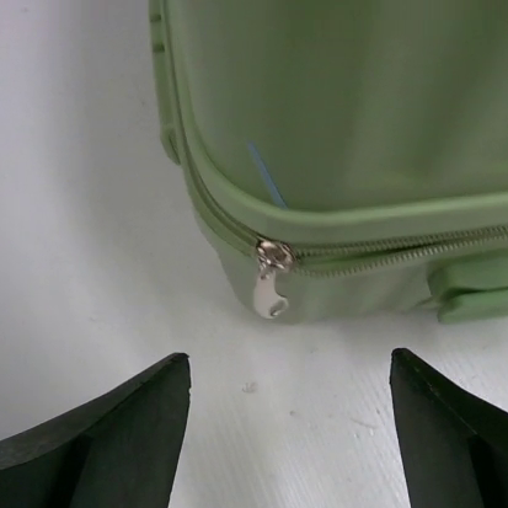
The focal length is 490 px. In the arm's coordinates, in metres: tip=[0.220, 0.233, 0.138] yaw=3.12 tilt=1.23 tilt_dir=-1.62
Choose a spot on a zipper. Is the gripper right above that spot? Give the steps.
Zipper: pixel (465, 236)
Spot straight below the gripper: (281, 412)
Gap right in the picture ≈ 0.057 m
Gap up in the picture ≈ 0.040 m
Picture right, in the arm's axes = (cos(yaw), sin(yaw)) = (cos(3.12), sin(3.12)) = (-1.000, 0.022)
Picture up, in the arm's axes = (-sin(yaw), cos(yaw)) = (-0.022, -1.000)
Move = gap right × picture right + gap up × picture up = 0.057 × (-1.000, 0.022) + 0.040 × (-0.022, -1.000) = (-0.058, -0.039) m
New position = tip + move = (0.220, 0.233) + (-0.058, -0.039) = (0.162, 0.194) m
Distance to move = √((-0.058)² + (-0.039)²) = 0.070 m
Lined up (within 0.02 m)? 0.070 ≥ 0.02, so no
